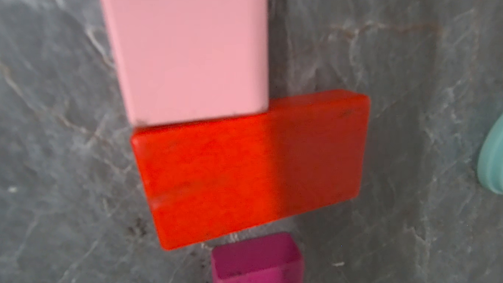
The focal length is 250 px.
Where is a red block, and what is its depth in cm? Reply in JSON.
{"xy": [230, 174], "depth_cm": 5.8}
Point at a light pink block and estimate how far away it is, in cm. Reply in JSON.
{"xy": [183, 5], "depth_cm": 4.5}
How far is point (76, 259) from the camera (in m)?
0.070
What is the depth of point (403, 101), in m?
0.087
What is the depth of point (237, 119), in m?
0.055
